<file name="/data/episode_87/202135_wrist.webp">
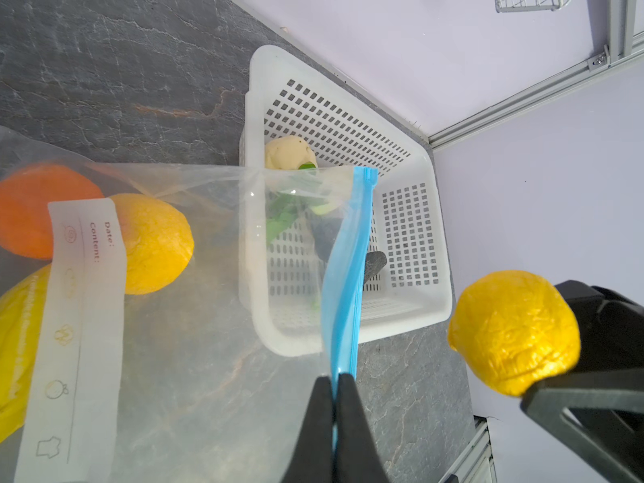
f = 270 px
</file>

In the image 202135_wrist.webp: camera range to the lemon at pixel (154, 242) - 7.5 in
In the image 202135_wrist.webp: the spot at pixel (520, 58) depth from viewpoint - 21.6 in
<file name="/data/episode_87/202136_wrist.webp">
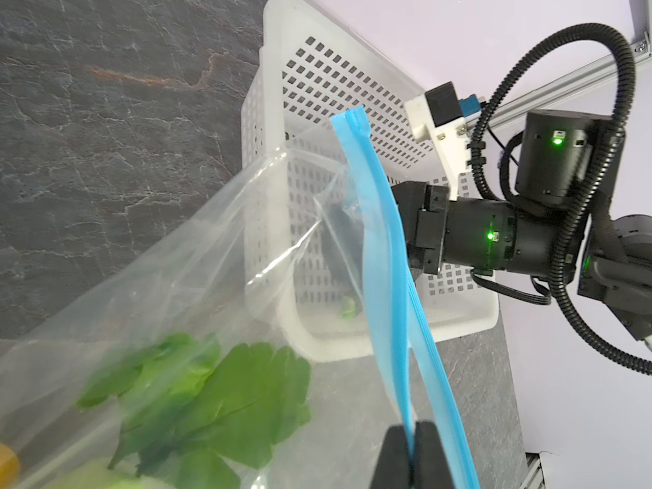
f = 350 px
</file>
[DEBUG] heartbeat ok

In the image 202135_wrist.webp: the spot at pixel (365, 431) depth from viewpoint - 2.7 in
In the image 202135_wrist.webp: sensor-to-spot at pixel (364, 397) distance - 16.0 in
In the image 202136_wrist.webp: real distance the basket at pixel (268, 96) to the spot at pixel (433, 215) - 5.5 in
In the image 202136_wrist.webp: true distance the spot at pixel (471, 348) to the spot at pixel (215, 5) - 22.2 in
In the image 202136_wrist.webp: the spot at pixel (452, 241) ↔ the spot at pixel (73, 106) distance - 11.0 in
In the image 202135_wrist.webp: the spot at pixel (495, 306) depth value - 4.7 in
